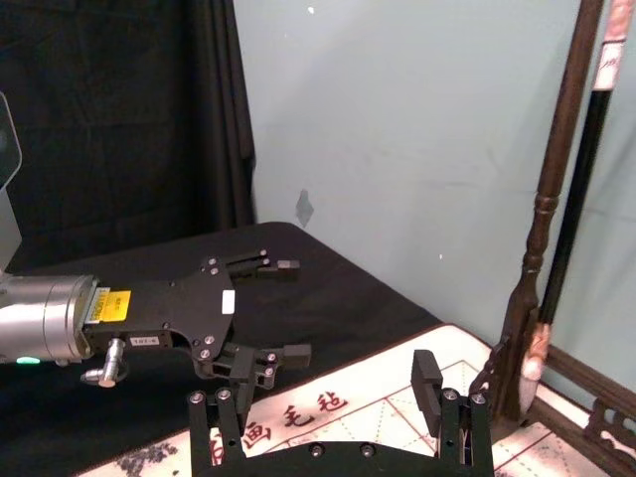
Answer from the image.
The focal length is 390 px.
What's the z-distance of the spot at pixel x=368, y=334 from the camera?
about 45.6 cm
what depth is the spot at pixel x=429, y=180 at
about 46.3 cm
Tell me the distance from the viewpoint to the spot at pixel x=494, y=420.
about 30.6 cm
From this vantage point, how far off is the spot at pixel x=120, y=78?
about 77.2 cm
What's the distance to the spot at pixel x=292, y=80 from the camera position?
about 68.4 cm
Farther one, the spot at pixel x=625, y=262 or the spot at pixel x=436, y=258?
the spot at pixel x=436, y=258
